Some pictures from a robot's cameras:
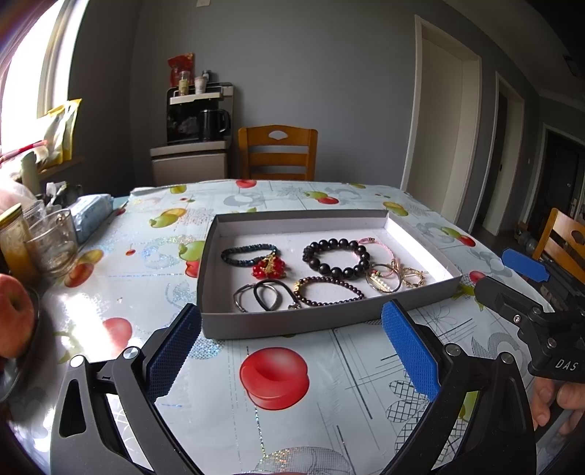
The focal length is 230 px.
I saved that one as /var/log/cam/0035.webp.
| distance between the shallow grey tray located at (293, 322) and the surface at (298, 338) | 2.4 cm |
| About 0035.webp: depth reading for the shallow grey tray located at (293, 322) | 18.0 cm |
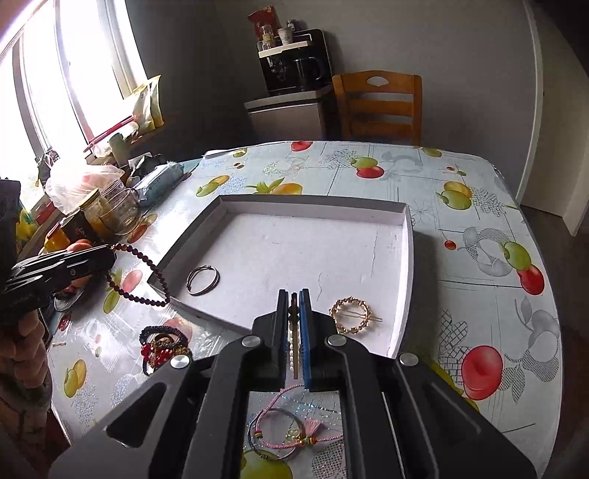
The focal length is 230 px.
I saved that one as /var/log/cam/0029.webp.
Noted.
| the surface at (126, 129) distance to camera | 71.4 cm |
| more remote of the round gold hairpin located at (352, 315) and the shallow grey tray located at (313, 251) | the shallow grey tray |
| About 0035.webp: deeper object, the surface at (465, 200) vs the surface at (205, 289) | the surface at (465, 200) |
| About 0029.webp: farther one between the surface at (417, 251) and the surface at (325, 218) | the surface at (325, 218) |
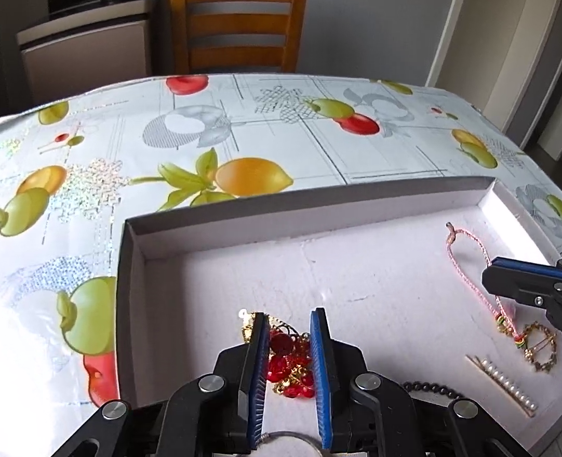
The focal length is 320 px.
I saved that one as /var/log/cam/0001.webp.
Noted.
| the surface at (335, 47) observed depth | 122.5 cm |
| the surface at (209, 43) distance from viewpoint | 90.1 cm |
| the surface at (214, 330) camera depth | 16.4 cm |
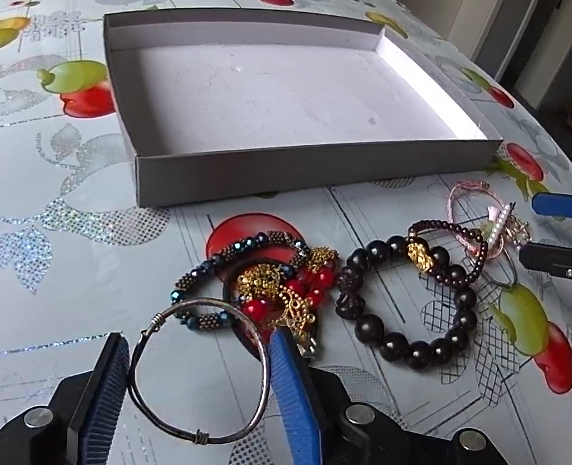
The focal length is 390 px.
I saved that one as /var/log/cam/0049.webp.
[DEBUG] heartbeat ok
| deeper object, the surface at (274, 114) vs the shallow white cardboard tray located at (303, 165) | the surface at (274, 114) |
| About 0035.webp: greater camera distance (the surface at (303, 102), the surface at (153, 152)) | the surface at (303, 102) |
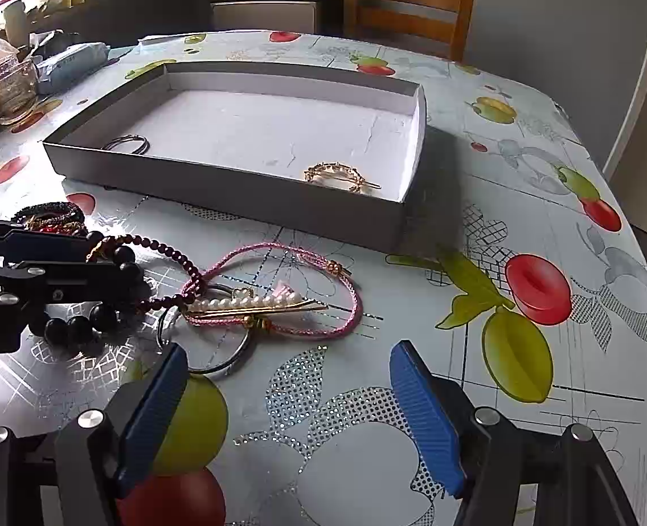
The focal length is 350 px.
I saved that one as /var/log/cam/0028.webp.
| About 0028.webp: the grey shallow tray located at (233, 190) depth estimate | 19.7 cm |
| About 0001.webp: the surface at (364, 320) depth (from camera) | 17.7 cm |
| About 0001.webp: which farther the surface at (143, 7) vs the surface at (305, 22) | the surface at (305, 22) |
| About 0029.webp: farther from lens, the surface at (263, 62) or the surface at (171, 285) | the surface at (263, 62) |
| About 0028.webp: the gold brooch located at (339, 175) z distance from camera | 24.1 cm |
